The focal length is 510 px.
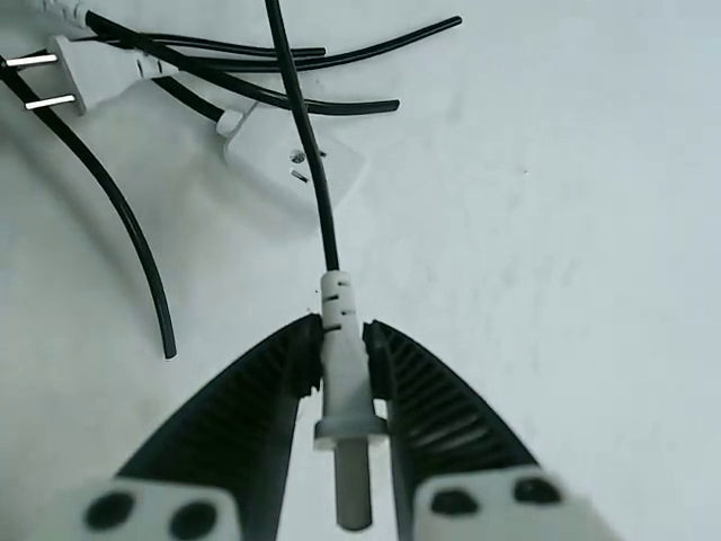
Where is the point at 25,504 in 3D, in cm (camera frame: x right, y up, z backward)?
(-10.8, -7.9, -16.7)

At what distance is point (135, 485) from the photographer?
0.076 metres

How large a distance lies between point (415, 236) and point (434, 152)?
1.54 inches

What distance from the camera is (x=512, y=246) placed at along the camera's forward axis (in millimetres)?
232

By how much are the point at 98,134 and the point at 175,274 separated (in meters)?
0.058

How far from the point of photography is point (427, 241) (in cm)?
22.0

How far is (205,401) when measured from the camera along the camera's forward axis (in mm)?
100

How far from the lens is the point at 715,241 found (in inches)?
10.55

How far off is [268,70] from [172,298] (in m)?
0.097

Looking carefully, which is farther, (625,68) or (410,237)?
(625,68)

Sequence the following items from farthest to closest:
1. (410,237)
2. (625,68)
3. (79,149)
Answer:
(625,68)
(410,237)
(79,149)

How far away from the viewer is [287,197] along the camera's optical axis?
189mm

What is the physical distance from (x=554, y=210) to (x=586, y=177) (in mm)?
25

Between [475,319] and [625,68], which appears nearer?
[475,319]

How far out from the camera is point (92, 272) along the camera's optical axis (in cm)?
18.2

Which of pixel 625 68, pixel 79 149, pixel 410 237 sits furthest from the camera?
pixel 625 68

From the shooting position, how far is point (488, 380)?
0.221 meters

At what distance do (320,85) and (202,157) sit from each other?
5.8cm

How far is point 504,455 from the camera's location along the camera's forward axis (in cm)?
8.5

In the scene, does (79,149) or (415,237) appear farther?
(415,237)

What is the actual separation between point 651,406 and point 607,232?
0.085 metres

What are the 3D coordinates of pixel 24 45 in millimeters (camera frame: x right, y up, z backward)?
(-119, 78, -184)

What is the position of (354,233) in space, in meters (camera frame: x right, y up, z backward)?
(0.000, 0.012, -0.211)
